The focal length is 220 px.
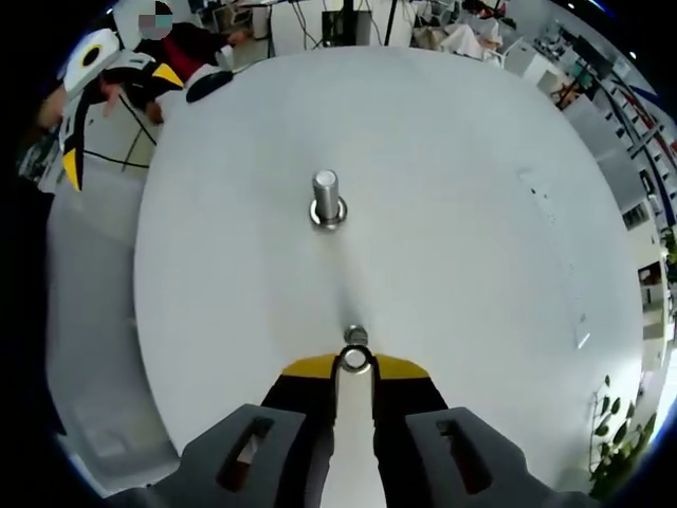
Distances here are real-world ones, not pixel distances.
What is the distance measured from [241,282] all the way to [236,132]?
0.217 metres

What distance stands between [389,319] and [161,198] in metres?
0.328

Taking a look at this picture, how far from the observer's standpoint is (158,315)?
18.4 centimetres

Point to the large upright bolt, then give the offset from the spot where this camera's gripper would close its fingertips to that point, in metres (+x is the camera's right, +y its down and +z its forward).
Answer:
(327,198), offset (-0.018, -0.108, 0.042)

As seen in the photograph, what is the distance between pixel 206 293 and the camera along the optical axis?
0.194m

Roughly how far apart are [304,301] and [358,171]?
14.9 cm

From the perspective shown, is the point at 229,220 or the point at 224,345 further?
the point at 229,220

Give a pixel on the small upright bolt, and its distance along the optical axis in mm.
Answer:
(357,337), 185 mm

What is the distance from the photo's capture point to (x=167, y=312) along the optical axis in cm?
18.5

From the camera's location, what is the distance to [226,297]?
0.194 meters

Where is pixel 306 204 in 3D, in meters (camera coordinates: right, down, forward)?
(-0.040, -0.055, 0.223)

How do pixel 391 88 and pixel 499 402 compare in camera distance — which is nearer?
pixel 499 402

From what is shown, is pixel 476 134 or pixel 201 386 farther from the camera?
pixel 476 134

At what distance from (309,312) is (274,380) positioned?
72 millimetres

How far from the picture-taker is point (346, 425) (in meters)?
0.164

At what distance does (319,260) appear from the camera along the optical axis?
0.207m

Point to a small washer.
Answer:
[357, 360]

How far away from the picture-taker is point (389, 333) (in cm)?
18.9

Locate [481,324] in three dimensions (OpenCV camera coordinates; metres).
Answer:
(0.138, 0.066, 0.192)

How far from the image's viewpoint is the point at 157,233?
0.211 m
